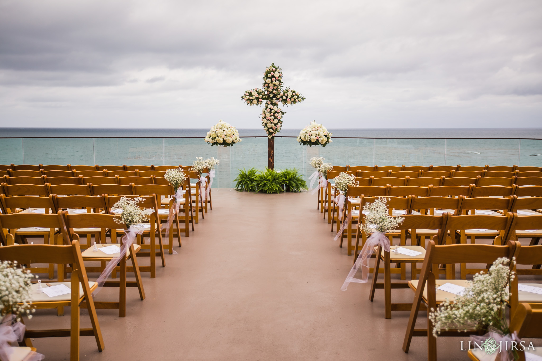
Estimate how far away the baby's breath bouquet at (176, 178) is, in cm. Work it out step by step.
Edges: (166, 169), (180, 186)
True size ≈ 27.2 cm
Apparent size = √((180 - 166)² + (186 - 169)²) = 22 px
Focal length ≈ 340 px
Distance from the camera = focal length × true size / apparent size = 340 × 27.2 / 22 = 420.4 cm
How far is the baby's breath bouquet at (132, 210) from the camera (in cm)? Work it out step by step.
Edges: (110, 210), (153, 210)
True size ≈ 34.4 cm
Apparent size = 153 - 110 = 43 px
Distance from the camera = focal length × true size / apparent size = 340 × 34.4 / 43 = 272.0 cm
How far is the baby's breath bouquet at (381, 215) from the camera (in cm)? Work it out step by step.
Edges: (364, 218), (404, 218)
True size ≈ 31.3 cm
Apparent size = 404 - 364 = 40 px
Distance from the camera = focal length × true size / apparent size = 340 × 31.3 / 40 = 266.1 cm
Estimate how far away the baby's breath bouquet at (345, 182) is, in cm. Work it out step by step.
Edges: (335, 187), (354, 176)
True size ≈ 28.9 cm
Apparent size = √((354 - 335)² + (187 - 176)²) = 22 px
Distance from the camera = focal length × true size / apparent size = 340 × 28.9 / 22 = 446.6 cm
